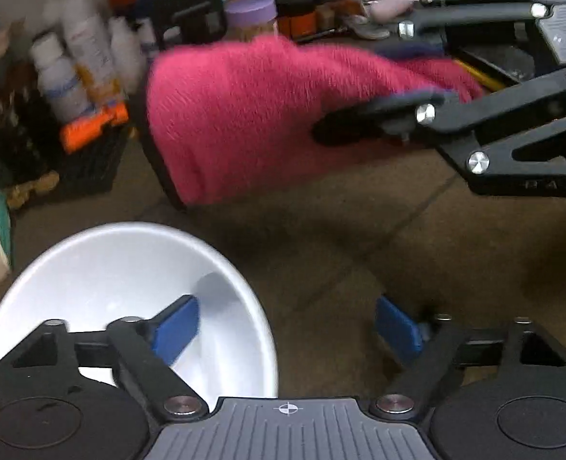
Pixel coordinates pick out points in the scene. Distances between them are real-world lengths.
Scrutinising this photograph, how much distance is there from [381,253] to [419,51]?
0.113 metres

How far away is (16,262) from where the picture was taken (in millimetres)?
216

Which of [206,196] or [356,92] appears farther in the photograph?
[206,196]

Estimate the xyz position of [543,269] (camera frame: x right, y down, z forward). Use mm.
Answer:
(155, 26, 172)

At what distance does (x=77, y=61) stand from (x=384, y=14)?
0.310 metres

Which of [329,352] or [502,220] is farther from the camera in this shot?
[502,220]

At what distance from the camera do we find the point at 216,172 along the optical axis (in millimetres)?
134

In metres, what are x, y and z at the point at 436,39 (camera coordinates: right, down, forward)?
(0.059, -0.073, 0.116)

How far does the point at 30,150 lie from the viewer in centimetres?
24.0

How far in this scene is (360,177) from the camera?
9.06 inches

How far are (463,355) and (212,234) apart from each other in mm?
161

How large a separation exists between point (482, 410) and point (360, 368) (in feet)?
0.370

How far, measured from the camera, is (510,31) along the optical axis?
105 millimetres

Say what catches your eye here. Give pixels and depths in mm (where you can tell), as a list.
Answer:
- white bowl [123,298]
- brown mat [451,254]: 189 mm
- purple-lidded jar [252,16]: 266 mm
- pink cloth [253,115]: 121 mm

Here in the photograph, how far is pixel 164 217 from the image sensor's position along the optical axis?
0.228m

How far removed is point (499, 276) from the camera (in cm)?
17.5

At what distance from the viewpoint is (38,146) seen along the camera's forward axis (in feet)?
0.826

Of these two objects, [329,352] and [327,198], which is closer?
[329,352]
